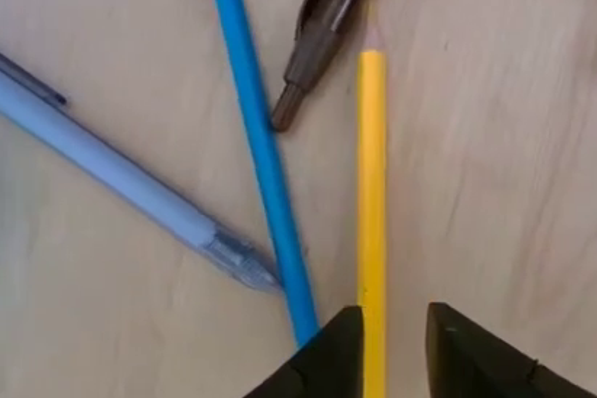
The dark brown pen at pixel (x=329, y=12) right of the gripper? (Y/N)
N
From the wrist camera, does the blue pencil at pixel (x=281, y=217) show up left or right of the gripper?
left
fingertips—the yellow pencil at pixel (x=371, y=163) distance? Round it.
4 centimeters
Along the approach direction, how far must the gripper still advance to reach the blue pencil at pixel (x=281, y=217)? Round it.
3 centimeters
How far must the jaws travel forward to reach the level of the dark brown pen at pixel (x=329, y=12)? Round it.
4 centimeters
